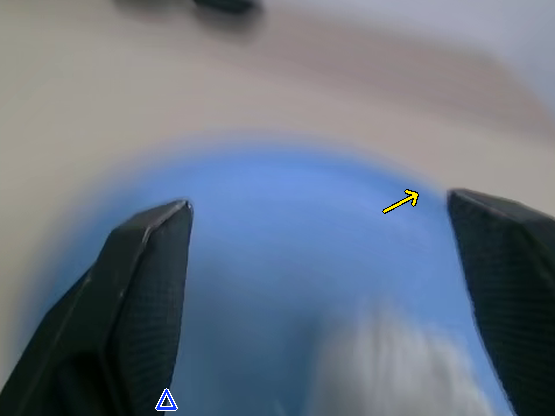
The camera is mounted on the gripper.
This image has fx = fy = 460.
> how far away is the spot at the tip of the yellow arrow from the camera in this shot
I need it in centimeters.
Around 24.6 cm
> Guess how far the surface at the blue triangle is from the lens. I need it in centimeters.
Around 7.9 cm
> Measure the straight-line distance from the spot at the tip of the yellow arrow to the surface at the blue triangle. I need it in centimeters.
Around 19.5 cm
